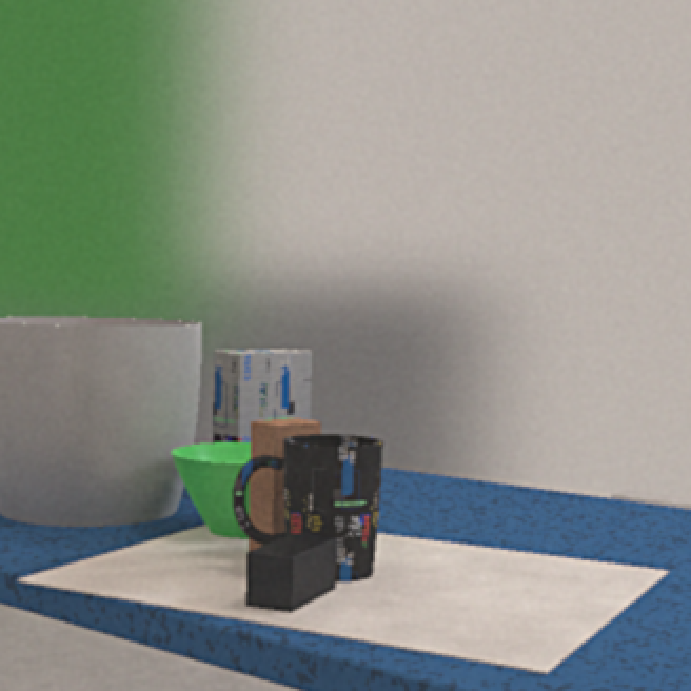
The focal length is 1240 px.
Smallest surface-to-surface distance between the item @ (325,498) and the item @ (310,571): 1.1 centimeters
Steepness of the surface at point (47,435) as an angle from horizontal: 84°
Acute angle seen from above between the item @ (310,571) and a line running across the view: 67°
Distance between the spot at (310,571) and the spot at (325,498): 7.3 centimeters
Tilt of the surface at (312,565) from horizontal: 90°
